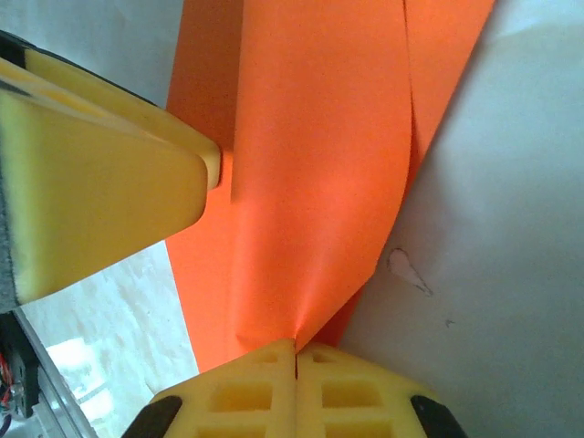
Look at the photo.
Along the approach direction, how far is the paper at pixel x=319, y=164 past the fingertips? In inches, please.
0.5 inches
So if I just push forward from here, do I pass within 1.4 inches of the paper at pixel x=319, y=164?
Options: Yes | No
No
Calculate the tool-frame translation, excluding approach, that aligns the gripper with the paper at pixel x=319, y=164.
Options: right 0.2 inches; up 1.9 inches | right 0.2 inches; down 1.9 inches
right 0.2 inches; up 1.9 inches
